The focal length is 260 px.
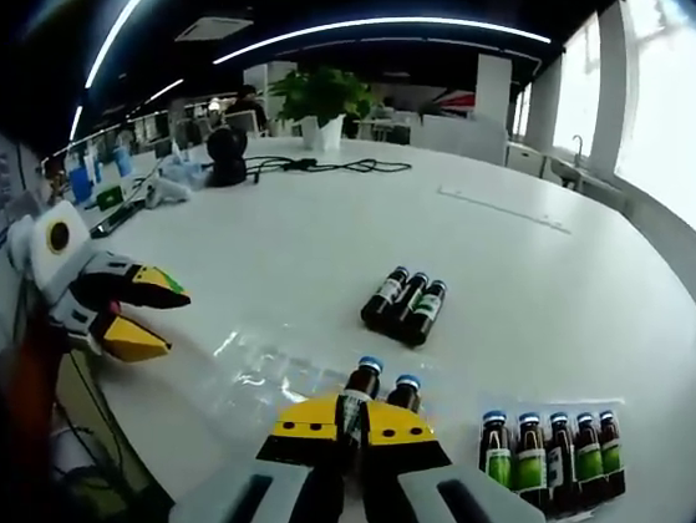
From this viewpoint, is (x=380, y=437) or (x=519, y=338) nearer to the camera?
(x=380, y=437)

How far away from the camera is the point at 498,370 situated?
157 millimetres

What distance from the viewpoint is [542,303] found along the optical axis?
0.22 m

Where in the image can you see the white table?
(325,250)

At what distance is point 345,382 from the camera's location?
0.16m

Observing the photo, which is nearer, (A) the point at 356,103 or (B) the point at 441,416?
(B) the point at 441,416

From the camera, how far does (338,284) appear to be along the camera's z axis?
24.4 cm

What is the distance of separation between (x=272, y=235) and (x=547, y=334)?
327 mm

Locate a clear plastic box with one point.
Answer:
[580, 493]

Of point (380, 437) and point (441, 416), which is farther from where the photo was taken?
point (441, 416)

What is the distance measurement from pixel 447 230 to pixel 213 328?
31.0cm

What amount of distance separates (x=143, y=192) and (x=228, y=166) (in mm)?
318

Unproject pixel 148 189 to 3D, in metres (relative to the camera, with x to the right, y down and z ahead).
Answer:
(-0.438, -0.159, 0.437)

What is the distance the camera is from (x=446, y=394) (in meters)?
0.15

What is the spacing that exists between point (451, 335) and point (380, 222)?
0.21m

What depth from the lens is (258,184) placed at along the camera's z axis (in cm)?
51.9

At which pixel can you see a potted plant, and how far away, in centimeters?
[323,96], 71.1 centimeters

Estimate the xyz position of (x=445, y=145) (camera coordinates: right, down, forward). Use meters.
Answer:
(0.491, -0.604, 1.188)

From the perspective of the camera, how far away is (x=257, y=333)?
191mm

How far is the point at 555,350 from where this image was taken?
6.45 inches
